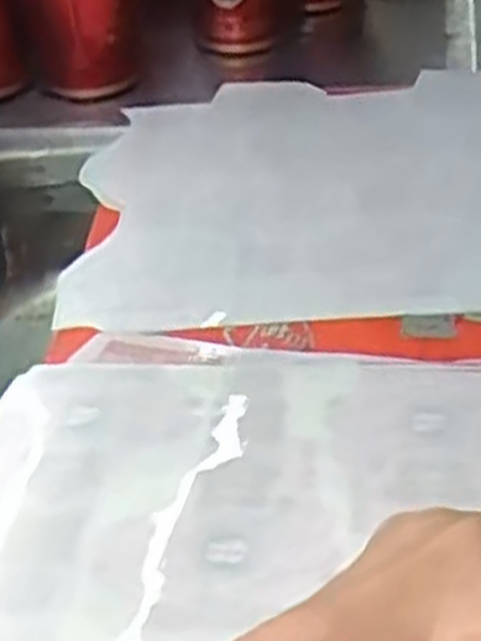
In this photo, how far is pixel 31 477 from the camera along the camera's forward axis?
429mm

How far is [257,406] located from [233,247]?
139 millimetres

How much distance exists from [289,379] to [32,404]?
0.398 ft

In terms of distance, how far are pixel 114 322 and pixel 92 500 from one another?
0.416 ft

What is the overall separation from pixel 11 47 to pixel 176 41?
0.387 feet

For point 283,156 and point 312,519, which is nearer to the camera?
point 312,519

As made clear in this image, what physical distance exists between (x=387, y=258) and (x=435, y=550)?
1.202 ft

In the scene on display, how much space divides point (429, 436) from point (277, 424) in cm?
6.6

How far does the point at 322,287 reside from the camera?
1.705 ft

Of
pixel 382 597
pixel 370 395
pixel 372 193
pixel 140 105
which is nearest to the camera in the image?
pixel 382 597

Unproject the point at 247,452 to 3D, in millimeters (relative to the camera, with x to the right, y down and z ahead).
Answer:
(3, 56, 418)

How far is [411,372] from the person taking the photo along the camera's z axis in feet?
1.510

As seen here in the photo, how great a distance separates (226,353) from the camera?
0.481 meters

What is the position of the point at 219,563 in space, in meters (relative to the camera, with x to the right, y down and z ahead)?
(-0.008, 0.095, 0.378)

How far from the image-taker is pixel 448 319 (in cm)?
49.4

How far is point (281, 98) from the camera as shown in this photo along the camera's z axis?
66.1cm

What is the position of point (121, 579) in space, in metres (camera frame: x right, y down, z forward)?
(-0.046, 0.101, 0.374)

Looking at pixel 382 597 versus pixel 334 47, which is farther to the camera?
pixel 334 47

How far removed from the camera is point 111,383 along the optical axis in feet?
1.534

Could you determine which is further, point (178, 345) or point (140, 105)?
point (140, 105)

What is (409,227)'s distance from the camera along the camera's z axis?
0.552 m

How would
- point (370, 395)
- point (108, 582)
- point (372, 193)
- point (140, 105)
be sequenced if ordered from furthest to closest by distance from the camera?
point (140, 105) > point (372, 193) > point (370, 395) > point (108, 582)

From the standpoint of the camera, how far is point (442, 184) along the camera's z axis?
577 millimetres
